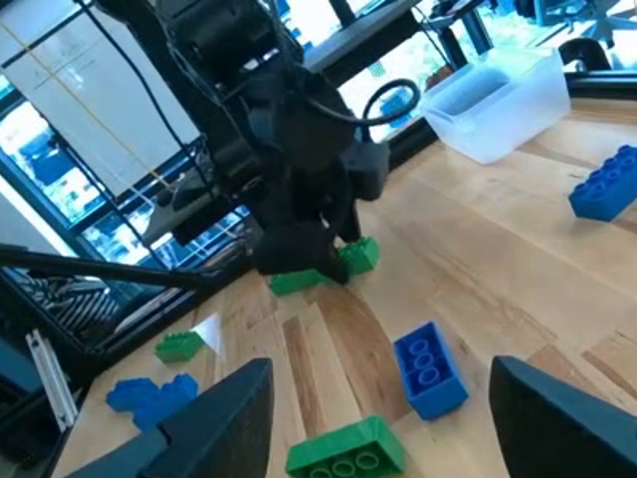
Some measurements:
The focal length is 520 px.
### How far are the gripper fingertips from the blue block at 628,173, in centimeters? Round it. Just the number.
35

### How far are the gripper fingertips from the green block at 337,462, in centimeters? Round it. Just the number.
21

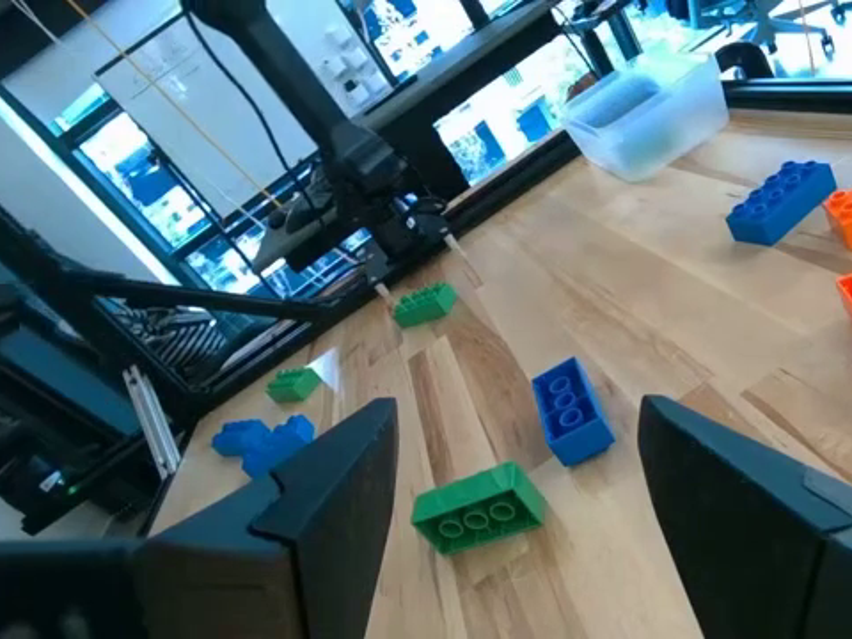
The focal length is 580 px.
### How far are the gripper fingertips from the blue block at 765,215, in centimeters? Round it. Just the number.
33

